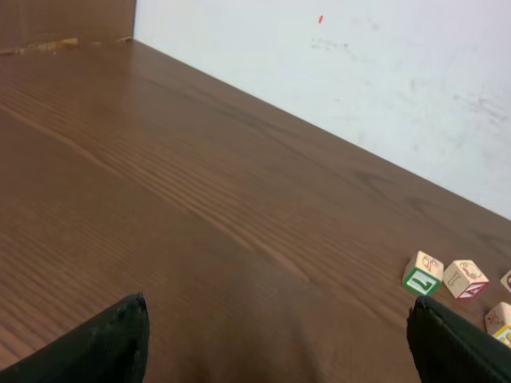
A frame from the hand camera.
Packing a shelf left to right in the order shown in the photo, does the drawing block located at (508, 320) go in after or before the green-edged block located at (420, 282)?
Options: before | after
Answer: after
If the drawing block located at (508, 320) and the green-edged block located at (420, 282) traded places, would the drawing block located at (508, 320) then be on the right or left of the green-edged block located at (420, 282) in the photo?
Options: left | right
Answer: left
